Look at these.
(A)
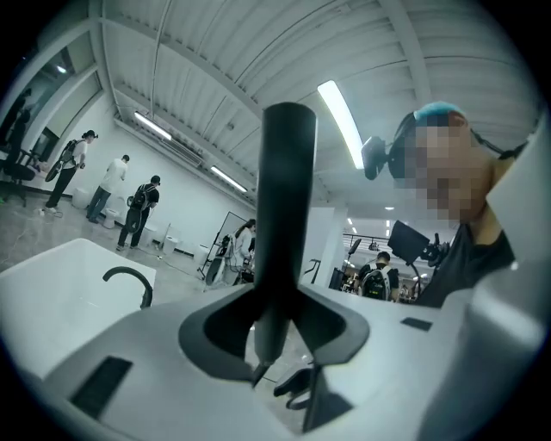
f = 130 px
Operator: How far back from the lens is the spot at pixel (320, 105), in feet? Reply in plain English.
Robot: The spot at pixel (320, 105) sits about 3.9 ft away.
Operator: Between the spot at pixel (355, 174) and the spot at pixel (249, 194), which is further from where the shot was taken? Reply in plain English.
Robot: The farther one is the spot at pixel (249, 194).
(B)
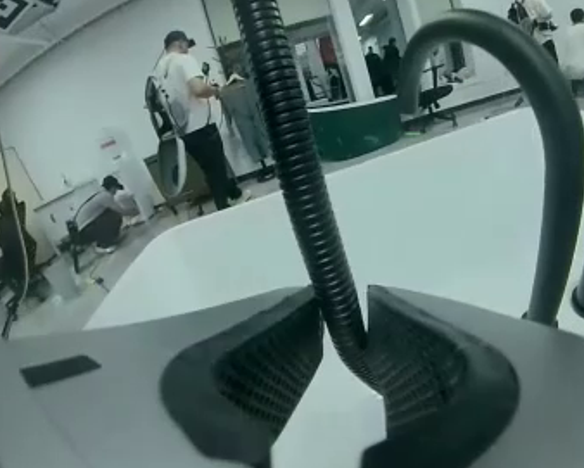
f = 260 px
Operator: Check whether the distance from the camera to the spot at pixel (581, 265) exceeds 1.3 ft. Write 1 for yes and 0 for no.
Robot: 1
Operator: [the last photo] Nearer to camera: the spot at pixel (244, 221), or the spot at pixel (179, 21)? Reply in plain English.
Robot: It looks like the spot at pixel (244, 221) is nearer.
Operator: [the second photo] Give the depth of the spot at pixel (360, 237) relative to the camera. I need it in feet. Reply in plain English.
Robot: I'd estimate 2.4 ft.
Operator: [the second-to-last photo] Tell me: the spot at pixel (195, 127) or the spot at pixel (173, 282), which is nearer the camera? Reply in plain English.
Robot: The spot at pixel (173, 282).
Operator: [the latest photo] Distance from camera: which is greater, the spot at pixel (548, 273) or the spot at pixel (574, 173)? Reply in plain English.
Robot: The spot at pixel (548, 273) is deeper.
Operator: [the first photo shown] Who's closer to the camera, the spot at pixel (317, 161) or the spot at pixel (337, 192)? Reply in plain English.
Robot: That would be the spot at pixel (317, 161).
